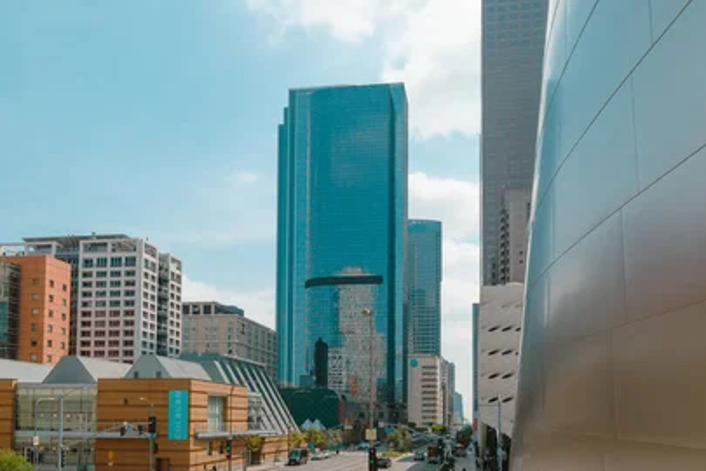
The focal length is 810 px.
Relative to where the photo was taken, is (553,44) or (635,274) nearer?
(635,274)

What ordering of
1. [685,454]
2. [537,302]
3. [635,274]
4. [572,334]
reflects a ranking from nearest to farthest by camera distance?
[685,454] → [635,274] → [572,334] → [537,302]

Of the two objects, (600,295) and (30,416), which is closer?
(600,295)

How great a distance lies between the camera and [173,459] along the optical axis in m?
70.6

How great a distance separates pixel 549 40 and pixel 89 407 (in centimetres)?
6900

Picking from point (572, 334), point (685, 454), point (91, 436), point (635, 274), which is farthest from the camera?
point (91, 436)

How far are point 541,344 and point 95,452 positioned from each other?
68.2 metres

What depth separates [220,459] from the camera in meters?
78.5

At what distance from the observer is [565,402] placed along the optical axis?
9.25 metres

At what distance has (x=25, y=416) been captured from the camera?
74026 millimetres

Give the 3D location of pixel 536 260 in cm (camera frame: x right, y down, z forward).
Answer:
(302, 42, 1335)

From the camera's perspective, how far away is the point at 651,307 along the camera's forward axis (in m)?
6.06

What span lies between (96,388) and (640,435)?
7376 cm

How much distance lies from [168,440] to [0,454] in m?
25.2

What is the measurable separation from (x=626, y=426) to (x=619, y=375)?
0.47 metres

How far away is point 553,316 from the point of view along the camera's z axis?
10.6 m

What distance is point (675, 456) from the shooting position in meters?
5.45

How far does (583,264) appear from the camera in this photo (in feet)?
27.9

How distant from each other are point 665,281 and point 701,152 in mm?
1035

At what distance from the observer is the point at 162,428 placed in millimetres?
70948

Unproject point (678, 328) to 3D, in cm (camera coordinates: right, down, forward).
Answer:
(223, 64, 550)

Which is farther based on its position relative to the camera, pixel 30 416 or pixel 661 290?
pixel 30 416

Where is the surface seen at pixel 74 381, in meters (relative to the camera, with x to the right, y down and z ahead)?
(-26.33, 13.78, 77.55)
